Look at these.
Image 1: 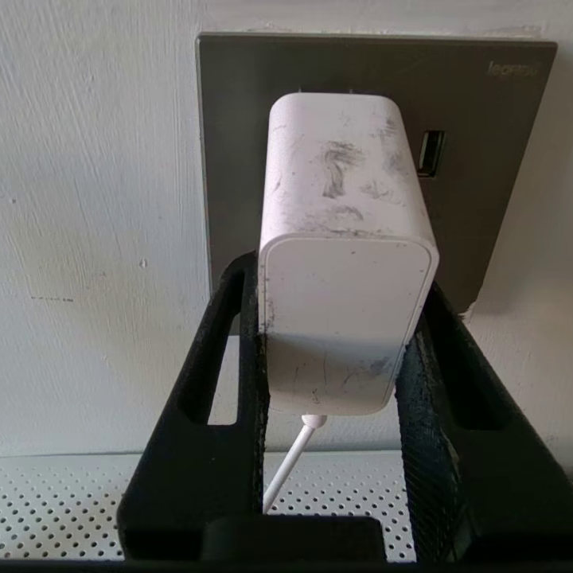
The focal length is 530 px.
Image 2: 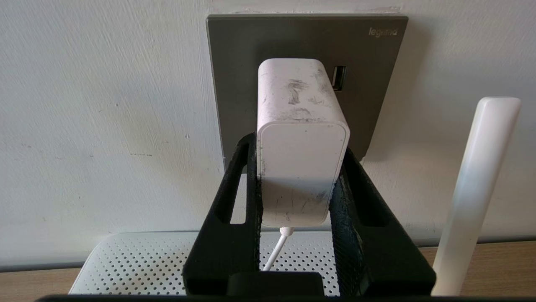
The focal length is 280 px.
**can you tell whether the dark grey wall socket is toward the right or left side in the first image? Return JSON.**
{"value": "right"}

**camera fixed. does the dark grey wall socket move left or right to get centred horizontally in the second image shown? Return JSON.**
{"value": "left"}

